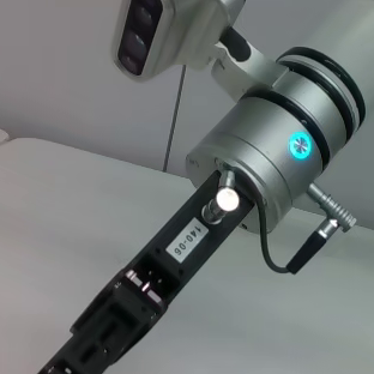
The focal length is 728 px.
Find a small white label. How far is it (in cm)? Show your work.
Pixel: (187, 240)
Edges: (172, 257), (202, 223)
Span in pixels = sqrt((202 - 172)**2 + (257 - 223)**2) = 45 px
Real span ~ 2.2 cm
Depth = focal length * real span / span in pixels = 728 * 2.2 / 45 = 35.6 cm
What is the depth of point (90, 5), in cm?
77.0
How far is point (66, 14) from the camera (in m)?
0.777
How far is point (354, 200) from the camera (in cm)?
81.5
